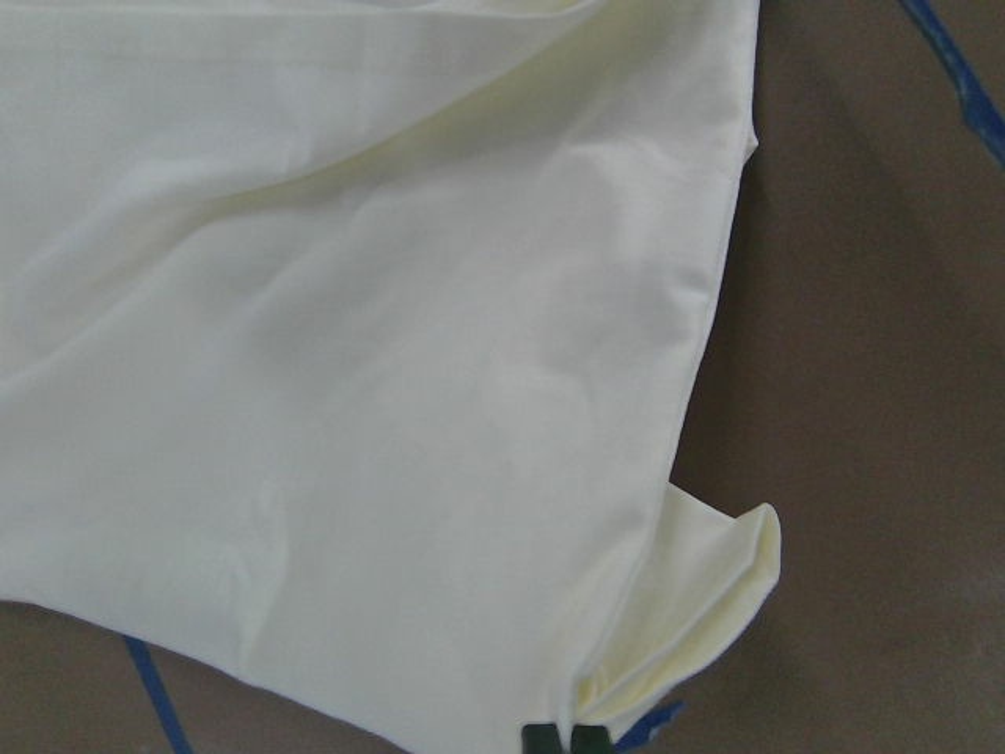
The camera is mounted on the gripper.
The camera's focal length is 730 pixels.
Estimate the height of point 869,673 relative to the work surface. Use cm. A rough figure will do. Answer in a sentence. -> Measured up from the work surface, point 869,673 is at 0 centimeters.
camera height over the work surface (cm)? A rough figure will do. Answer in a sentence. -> The camera is 26 centimeters above the work surface.
